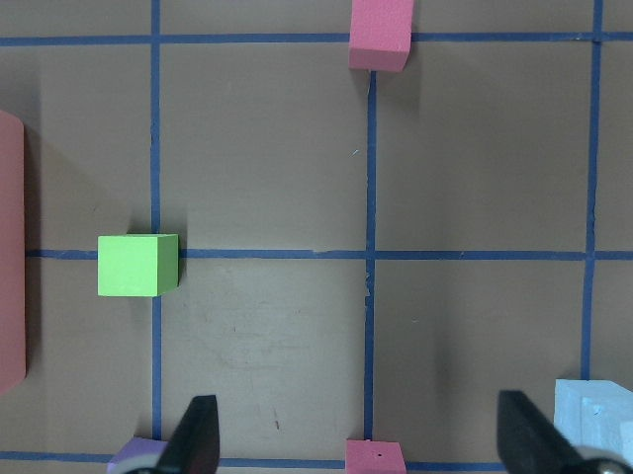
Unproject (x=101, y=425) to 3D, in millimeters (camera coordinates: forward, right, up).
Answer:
(528, -251, -215)

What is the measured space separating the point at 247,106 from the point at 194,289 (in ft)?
0.706

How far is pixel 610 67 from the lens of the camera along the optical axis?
497 millimetres

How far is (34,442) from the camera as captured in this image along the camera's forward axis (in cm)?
53.1

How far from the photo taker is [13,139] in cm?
50.1

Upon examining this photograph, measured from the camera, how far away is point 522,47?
49.9 cm

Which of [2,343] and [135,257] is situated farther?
[2,343]

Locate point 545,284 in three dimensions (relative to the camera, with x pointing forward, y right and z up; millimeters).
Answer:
(507, 250, -51)

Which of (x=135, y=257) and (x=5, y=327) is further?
(x=5, y=327)

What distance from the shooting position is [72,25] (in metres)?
0.514

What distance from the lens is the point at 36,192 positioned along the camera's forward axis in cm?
52.2

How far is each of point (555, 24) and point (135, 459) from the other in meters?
0.657

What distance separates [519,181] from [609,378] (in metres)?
0.242

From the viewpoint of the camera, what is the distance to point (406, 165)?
0.508 m

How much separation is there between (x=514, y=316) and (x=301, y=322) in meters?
0.238

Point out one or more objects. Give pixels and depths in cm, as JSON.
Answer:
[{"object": "blue block", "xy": [597, 420], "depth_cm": 43.9}]

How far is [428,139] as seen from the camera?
0.506m

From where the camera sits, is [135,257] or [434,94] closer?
[135,257]
